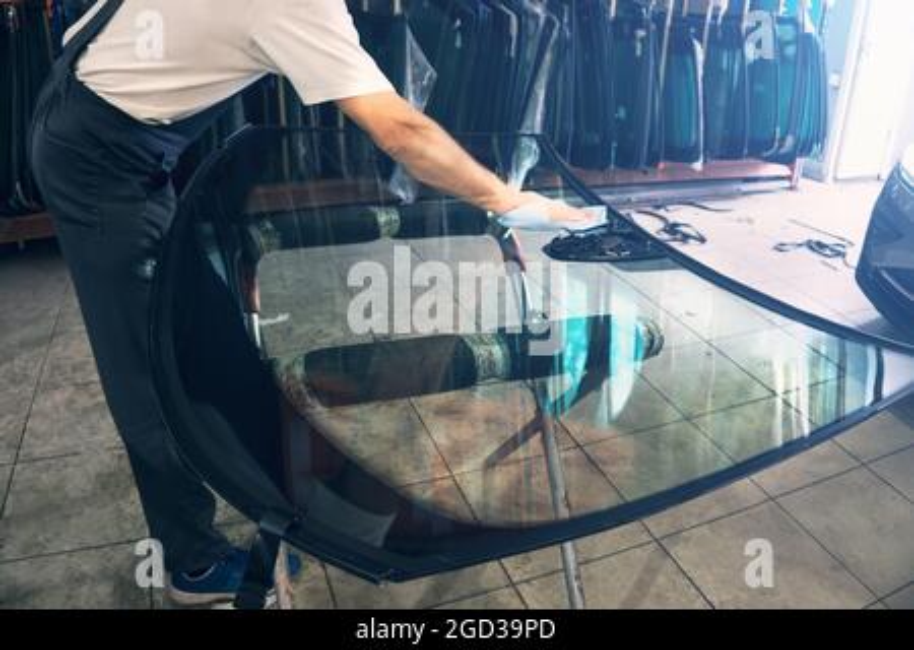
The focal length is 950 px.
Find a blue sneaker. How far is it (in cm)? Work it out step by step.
Location: (218, 581)
Endpoints: (169, 594), (299, 559)
Size in pixels = √((299 − 169)² + (594 − 559)²) = 135 px
True size ≈ 27.0 cm
Depth = focal length × true size / size in pixels = 950 × 27.0 / 135 = 190.0 cm
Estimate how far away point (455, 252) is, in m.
1.948
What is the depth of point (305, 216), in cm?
174.6
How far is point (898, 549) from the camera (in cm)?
210.4
